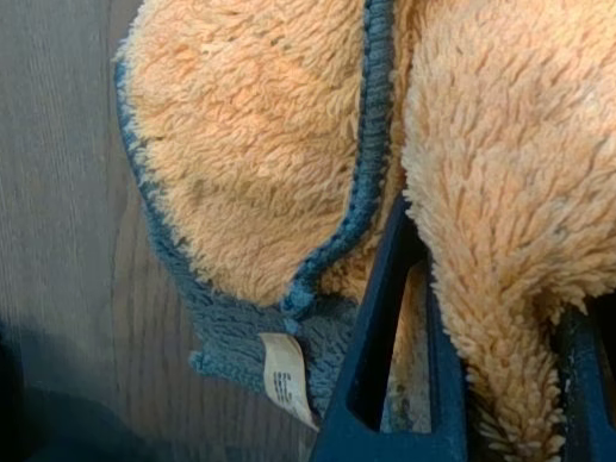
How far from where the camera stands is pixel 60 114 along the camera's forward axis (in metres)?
0.502

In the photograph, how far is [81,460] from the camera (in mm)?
554

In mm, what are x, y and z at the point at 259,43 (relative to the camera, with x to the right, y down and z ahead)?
(-7, -28, 118)

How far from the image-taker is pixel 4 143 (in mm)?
517

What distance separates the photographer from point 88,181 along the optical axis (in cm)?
51.1

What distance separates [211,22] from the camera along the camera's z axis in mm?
122

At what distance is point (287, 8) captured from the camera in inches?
4.55

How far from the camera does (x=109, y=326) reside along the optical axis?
541mm

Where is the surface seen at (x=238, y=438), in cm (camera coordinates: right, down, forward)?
(-4.6, 14.3, 54.6)

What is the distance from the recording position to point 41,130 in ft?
1.668

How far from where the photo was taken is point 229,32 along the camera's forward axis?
121mm

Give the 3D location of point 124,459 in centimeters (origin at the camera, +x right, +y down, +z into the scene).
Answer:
(-12.7, 16.1, 57.0)
